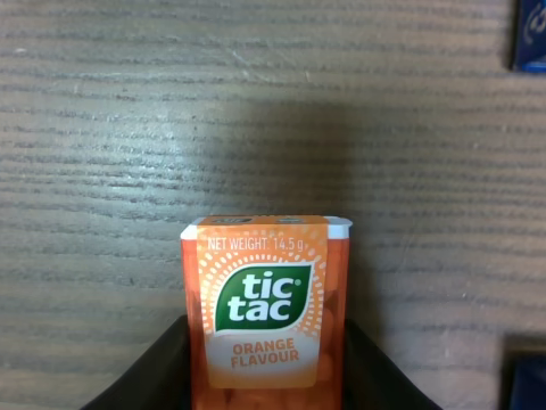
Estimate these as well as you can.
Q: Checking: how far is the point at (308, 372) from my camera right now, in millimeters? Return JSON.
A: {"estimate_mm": 76}
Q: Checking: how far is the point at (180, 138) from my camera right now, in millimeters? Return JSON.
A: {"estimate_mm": 94}
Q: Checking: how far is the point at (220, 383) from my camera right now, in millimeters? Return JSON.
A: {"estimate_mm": 75}
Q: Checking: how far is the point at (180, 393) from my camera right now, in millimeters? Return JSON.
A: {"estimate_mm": 77}
